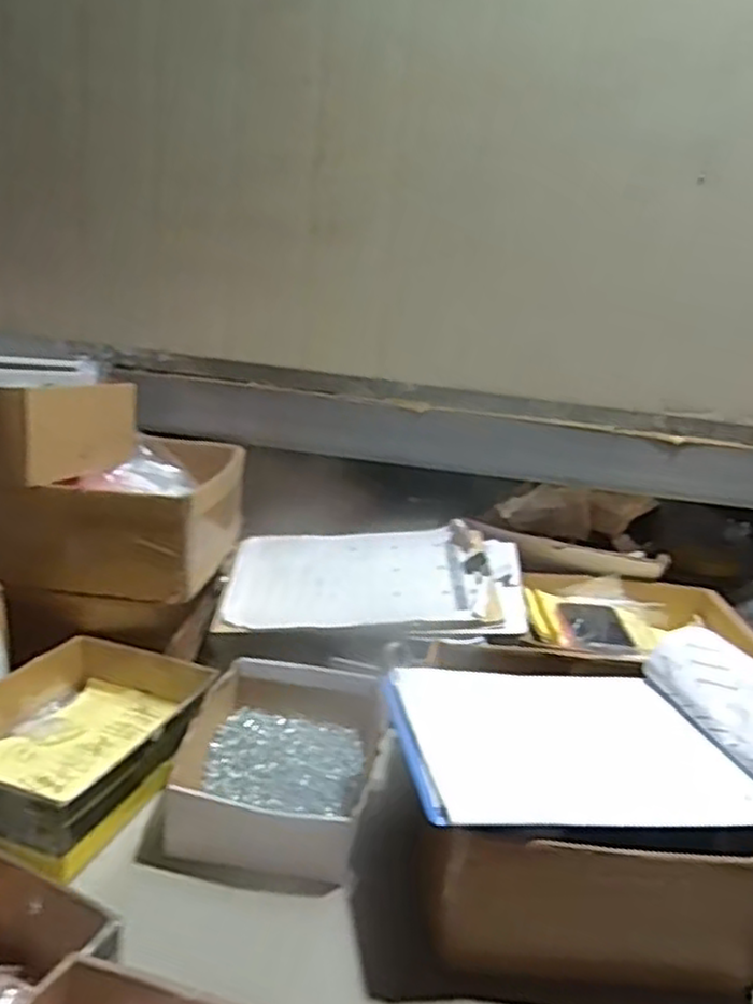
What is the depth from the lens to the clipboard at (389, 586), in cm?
98.7
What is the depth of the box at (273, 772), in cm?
78.0
